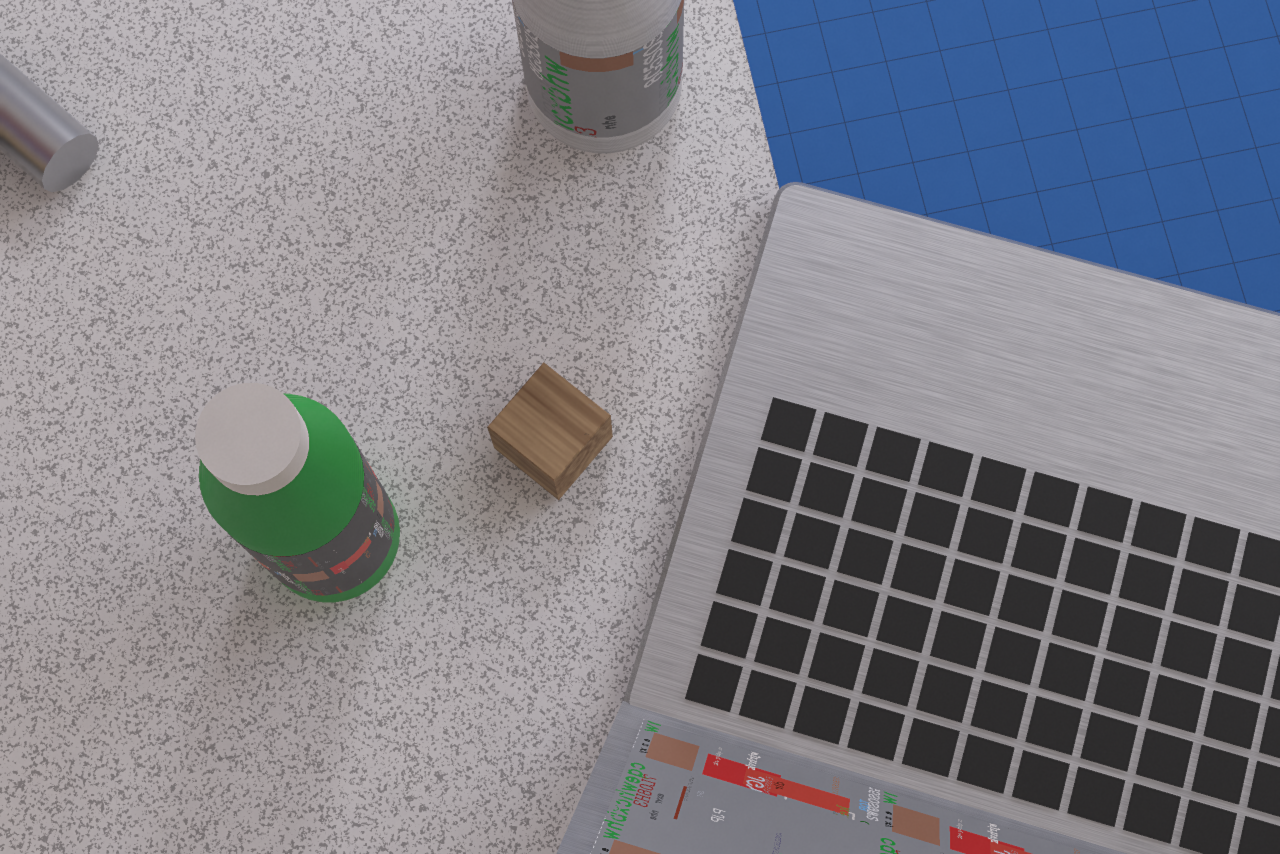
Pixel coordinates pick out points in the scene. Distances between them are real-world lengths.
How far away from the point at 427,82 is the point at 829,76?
0.499 ft

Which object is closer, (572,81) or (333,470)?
(333,470)

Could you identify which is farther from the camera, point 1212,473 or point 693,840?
point 1212,473

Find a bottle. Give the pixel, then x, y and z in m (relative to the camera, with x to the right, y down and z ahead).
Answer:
(295, 492), at (-0.101, 0.019, 0.553)

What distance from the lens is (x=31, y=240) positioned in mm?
702

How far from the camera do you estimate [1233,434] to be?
66.5cm

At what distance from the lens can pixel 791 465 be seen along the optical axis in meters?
0.663

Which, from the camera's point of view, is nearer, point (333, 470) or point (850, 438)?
point (333, 470)

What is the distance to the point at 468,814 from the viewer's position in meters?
0.646

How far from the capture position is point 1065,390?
67.0 centimetres

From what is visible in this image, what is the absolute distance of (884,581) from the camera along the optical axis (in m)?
0.653

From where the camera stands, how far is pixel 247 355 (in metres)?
0.690

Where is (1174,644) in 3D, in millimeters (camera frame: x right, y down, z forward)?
(182, 74, 645)

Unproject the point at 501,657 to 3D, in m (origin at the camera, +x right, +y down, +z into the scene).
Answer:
(-0.048, 0.080, 0.660)

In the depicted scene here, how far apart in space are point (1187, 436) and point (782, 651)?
16.2 cm

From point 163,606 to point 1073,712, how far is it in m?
0.317

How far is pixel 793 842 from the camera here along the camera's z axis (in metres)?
0.573

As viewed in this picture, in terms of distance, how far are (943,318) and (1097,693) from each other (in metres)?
0.142
